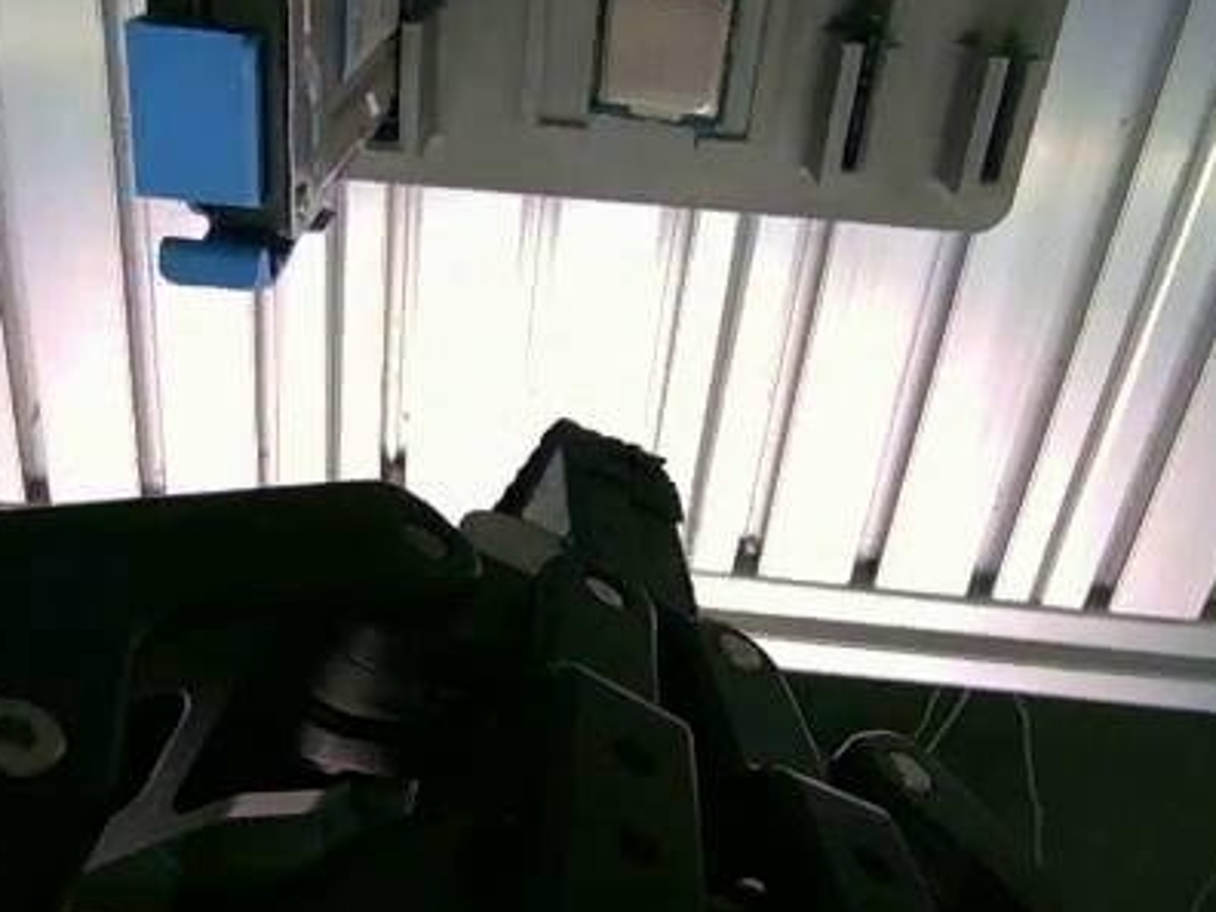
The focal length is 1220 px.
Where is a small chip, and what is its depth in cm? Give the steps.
Location: (667, 29)
Edge pixels: (604, 43), (726, 56)
Size in the image = sqrt((726 - 604)**2 + (56 - 43)**2) = 123 px
True size ~ 3.2 cm
Depth = focal length * true size / size in the image = 1220 * 3.2 / 123 = 31.7 cm
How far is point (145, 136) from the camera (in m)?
0.190
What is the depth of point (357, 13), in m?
0.234
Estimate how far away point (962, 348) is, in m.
0.368
